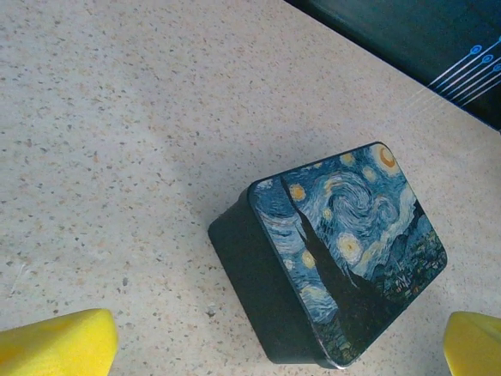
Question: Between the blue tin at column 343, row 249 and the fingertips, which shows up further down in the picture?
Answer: the fingertips

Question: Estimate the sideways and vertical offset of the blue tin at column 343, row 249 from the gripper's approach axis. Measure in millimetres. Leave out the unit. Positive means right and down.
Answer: 45, 61

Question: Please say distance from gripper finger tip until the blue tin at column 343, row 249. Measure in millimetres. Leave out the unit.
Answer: 149

